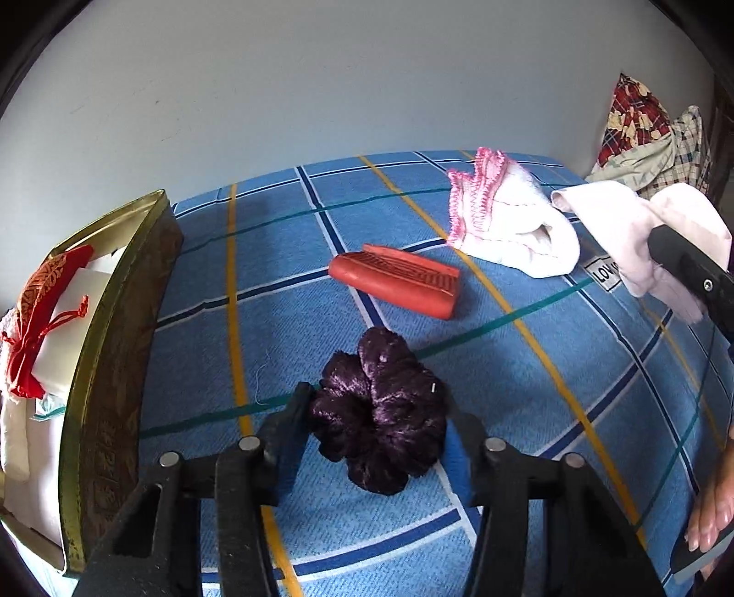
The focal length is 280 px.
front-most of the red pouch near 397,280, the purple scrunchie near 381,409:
purple scrunchie
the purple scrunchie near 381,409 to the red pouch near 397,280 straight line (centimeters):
7.9
